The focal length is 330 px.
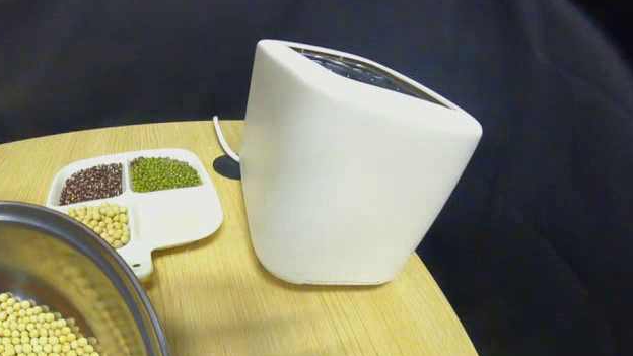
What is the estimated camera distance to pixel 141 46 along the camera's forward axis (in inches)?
17.82

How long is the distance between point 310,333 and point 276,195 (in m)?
0.111

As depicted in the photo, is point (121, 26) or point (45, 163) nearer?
point (45, 163)

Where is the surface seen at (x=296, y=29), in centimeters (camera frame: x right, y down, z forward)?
(-0.8, -31.3, 55.0)

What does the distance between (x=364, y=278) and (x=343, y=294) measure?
0.025 metres

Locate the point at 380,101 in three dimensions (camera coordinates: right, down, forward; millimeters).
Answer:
(37, -46, 169)

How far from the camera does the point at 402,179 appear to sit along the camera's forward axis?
7.62 inches

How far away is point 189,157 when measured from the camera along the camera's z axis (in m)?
0.359

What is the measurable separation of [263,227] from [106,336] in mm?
136

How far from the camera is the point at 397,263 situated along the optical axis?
0.787ft

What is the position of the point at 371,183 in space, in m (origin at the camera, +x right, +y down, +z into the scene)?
(0.033, 0.002, 0.192)

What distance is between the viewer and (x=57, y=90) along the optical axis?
412 mm

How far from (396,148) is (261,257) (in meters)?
0.133

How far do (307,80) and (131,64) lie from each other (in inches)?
17.17

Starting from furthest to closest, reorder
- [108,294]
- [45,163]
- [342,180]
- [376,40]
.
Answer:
[376,40], [45,163], [342,180], [108,294]

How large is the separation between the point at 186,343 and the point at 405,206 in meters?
0.174

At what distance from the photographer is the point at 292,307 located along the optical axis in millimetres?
220

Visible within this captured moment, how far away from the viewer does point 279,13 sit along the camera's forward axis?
52.0cm

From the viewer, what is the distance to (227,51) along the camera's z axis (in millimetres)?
526

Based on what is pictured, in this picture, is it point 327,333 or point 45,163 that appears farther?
point 45,163

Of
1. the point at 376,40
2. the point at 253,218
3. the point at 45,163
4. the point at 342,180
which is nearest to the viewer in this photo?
the point at 342,180

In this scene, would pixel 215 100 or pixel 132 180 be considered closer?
pixel 132 180

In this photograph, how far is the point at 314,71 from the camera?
18.4 cm
